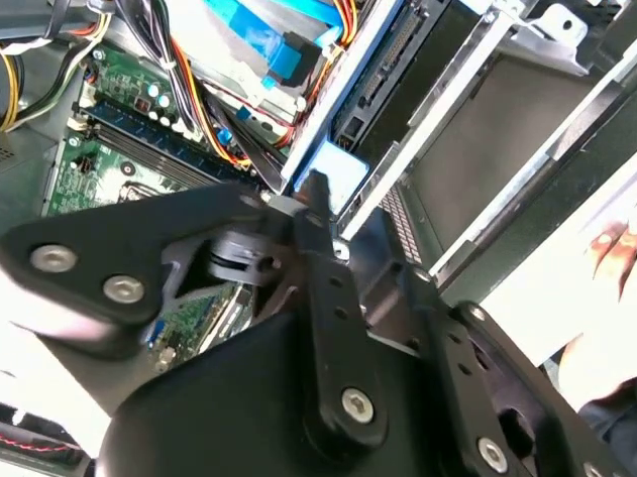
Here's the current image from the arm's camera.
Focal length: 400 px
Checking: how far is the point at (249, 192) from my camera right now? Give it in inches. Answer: 4.6 in.
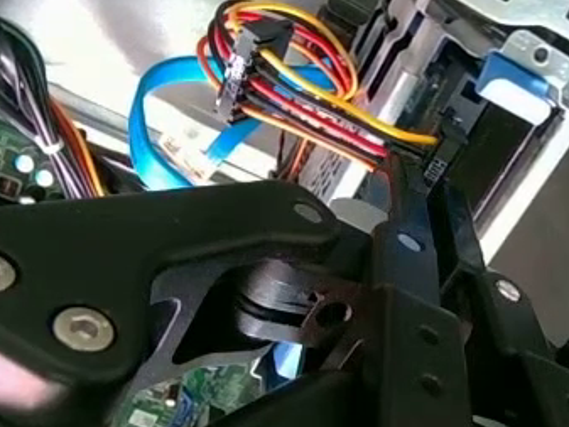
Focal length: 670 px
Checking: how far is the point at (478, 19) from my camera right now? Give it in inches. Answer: 5.9 in.
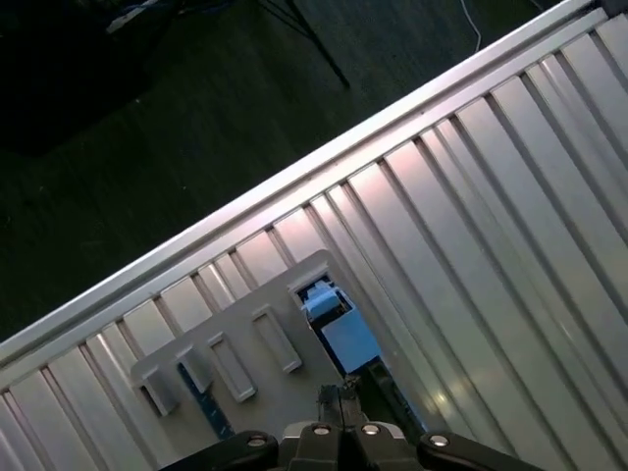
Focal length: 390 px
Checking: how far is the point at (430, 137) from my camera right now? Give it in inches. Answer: 14.1 in.
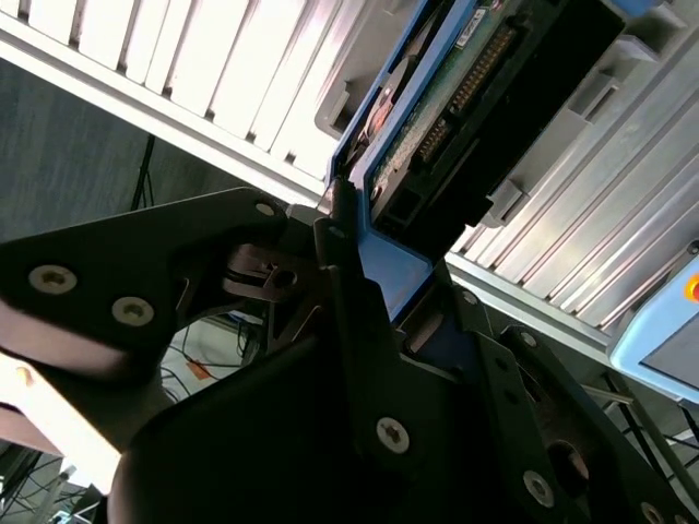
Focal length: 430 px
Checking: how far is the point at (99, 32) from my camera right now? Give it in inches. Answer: 13.8 in.
